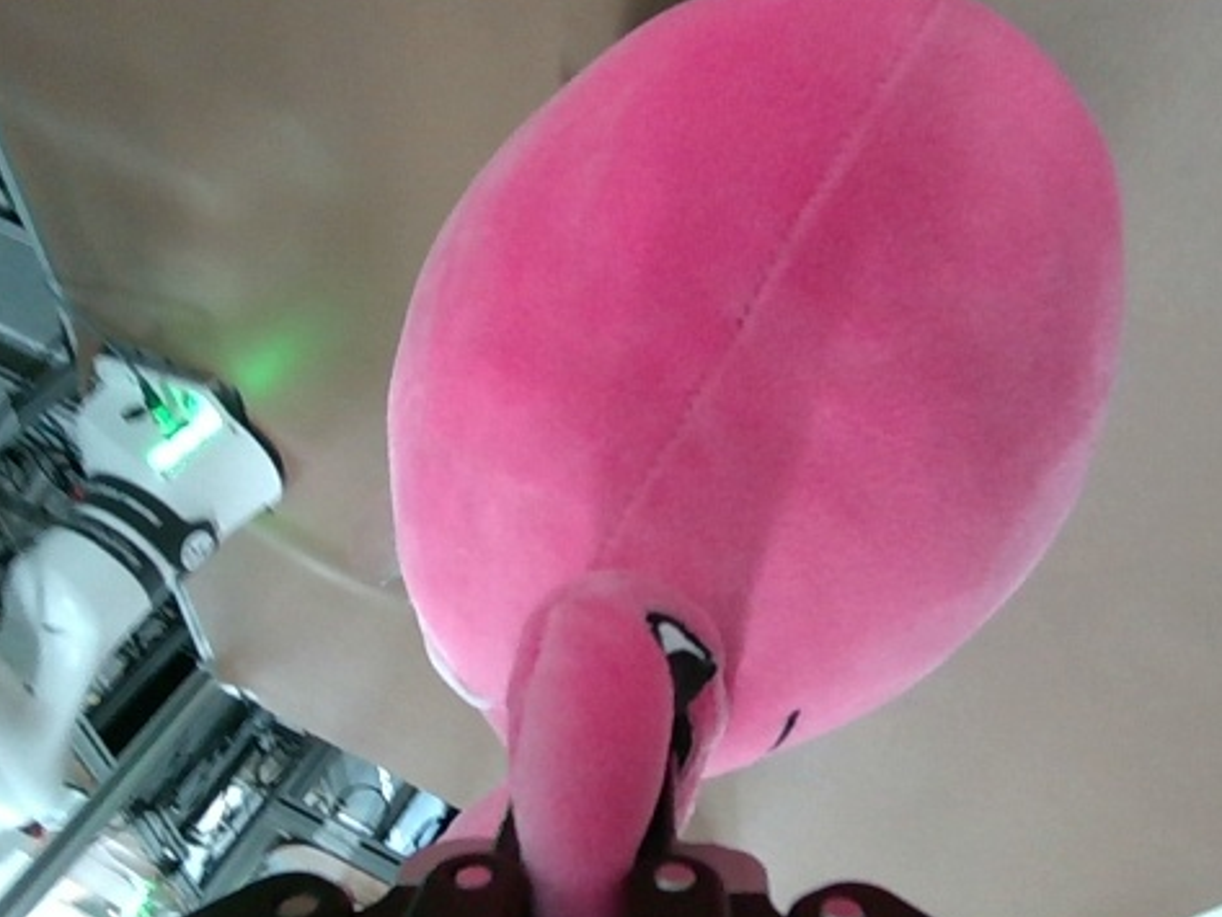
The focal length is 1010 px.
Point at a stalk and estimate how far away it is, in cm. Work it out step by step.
Position in the image: (577, 820)
Opposite edges: (515, 825), (649, 825)
Apparent size = 649 - 515 = 134 px
Actual size ≈ 1.8 cm
Depth = focal length × actual size / apparent size = 1010 × 1.8 / 134 = 13.6 cm
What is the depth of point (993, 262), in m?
0.176
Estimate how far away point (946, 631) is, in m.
0.190
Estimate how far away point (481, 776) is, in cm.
141.8
